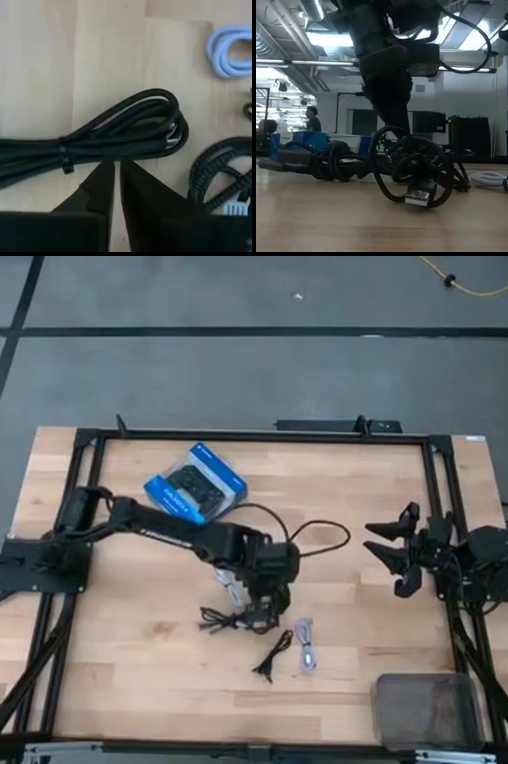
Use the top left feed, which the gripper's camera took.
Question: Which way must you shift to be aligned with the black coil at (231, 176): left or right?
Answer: right

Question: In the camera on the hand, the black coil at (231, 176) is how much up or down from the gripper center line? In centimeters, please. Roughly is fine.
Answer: 3 down

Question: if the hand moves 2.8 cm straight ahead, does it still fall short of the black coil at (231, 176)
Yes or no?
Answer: yes

